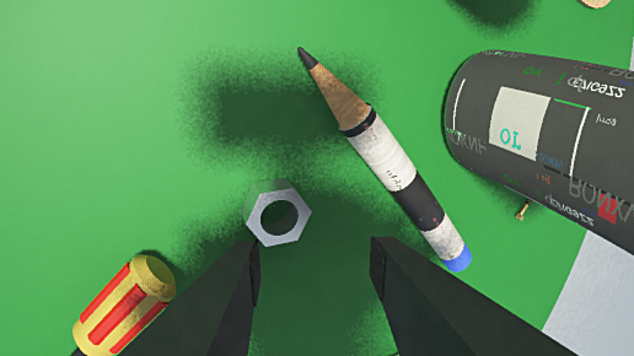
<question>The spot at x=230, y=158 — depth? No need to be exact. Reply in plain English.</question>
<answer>Its depth is about 12 centimetres.</answer>
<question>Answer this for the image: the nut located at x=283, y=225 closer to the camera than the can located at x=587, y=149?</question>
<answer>no</answer>
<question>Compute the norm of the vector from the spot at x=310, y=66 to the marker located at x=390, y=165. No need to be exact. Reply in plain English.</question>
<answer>Straight line: 4 centimetres.</answer>
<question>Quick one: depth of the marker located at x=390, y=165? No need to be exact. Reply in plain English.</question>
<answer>12 centimetres or so.</answer>
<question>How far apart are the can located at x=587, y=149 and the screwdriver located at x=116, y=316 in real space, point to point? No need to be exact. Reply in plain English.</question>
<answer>It comes to 15 centimetres.</answer>
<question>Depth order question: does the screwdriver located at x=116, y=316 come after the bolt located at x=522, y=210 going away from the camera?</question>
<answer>no</answer>
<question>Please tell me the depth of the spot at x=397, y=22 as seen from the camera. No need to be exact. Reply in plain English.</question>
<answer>12 centimetres.</answer>
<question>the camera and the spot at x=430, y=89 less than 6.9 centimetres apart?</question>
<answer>no</answer>
